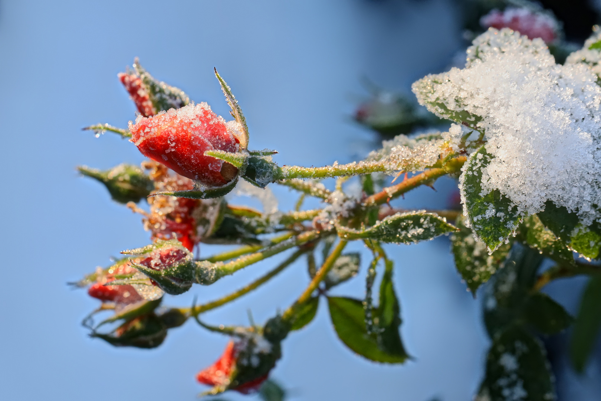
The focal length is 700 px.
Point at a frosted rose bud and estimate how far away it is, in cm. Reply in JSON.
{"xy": [188, 143], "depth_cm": 13.0}
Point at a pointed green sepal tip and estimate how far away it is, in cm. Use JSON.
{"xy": [202, 192], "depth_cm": 13.4}
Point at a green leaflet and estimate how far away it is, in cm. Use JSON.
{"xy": [402, 228], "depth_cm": 14.4}
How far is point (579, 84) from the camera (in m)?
0.142
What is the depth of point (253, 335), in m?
0.184
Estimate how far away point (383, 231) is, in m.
0.145
